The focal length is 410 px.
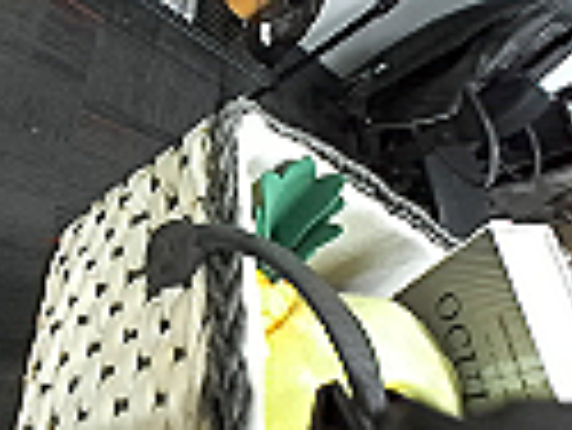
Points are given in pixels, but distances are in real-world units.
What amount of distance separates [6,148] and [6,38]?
0.860 ft

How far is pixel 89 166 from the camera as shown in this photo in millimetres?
946

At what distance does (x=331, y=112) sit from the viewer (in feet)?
5.95

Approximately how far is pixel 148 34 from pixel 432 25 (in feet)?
2.69

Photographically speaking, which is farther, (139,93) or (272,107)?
(272,107)

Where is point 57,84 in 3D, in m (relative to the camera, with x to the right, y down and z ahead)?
(-0.534, -0.305, 0.947)

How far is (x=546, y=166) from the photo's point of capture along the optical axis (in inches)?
90.80

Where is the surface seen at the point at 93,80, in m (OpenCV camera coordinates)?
(-0.481, -0.338, 1.020)

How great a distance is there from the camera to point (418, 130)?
1.27 meters

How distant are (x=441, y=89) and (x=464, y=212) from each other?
16.05 inches

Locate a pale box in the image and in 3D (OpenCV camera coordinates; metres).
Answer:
[501,308], at (0.180, 0.079, 0.345)

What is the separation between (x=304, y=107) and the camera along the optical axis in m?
1.66

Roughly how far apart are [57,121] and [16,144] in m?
0.11

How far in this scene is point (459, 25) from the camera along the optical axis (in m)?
1.14

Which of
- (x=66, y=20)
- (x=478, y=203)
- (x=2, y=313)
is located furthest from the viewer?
(x=478, y=203)

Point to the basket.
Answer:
[125, 331]

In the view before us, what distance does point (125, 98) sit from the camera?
107.4cm

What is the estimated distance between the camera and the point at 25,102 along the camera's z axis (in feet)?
2.88

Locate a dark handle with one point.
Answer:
(272,258)

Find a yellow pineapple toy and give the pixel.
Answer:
(295, 331)

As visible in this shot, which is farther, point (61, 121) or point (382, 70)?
point (382, 70)
